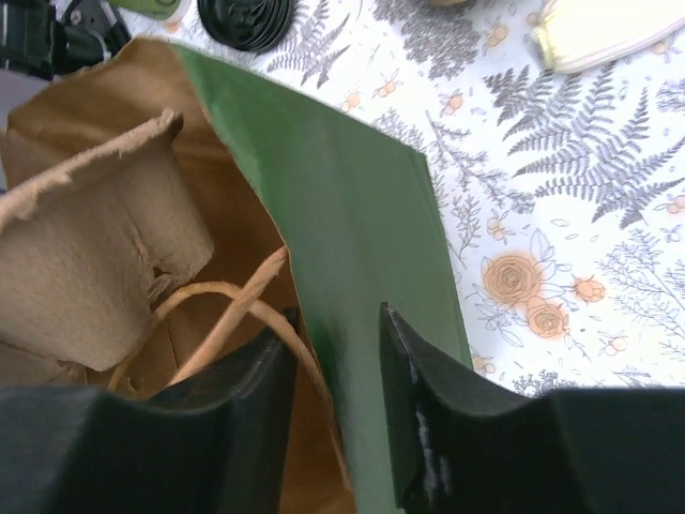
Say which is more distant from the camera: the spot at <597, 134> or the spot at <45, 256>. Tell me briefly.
The spot at <597, 134>, I'd say.
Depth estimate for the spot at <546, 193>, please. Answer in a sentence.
The depth is 0.324 m.
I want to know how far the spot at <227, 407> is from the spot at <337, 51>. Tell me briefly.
About 0.394 m apart.
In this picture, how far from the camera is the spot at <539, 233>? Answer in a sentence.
It's about 0.329 m away.
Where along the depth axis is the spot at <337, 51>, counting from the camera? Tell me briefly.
Close to 0.392 m.
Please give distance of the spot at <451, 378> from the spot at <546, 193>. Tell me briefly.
About 0.286 m, straight-line.
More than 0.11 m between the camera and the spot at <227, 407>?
No.
